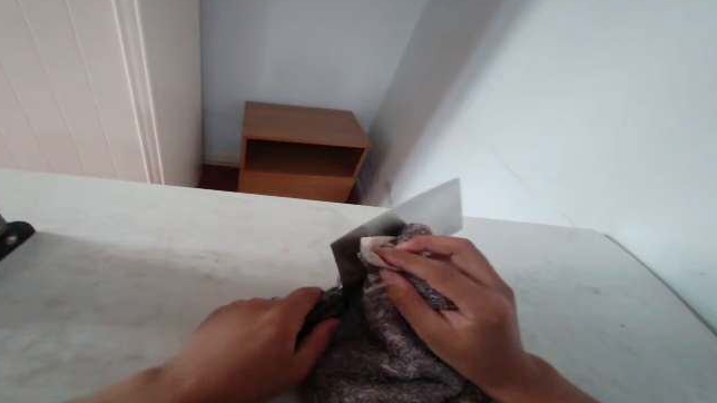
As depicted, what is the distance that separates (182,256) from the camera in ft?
1.06

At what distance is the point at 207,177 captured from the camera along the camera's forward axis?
183.3 centimetres

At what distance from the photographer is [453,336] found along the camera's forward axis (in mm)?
235

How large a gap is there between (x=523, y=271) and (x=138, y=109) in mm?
884

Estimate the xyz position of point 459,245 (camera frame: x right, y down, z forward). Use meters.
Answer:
(0.067, 0.039, 0.252)

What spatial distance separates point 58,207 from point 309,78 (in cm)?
135.9

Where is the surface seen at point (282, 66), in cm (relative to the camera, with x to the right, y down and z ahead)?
(-32.5, -76.4, 143.9)

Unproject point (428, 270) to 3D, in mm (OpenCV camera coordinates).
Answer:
(44, 60, 239)

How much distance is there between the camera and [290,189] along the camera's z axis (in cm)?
138.6

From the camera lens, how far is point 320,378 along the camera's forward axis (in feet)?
0.79

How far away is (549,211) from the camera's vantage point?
0.69 metres

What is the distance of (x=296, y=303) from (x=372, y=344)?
0.07m

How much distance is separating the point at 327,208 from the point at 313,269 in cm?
12.5

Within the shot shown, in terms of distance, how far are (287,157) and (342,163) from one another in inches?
8.53

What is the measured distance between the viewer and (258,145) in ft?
4.05

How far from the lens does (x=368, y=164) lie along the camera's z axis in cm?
159.9

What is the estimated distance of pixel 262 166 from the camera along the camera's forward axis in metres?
1.28
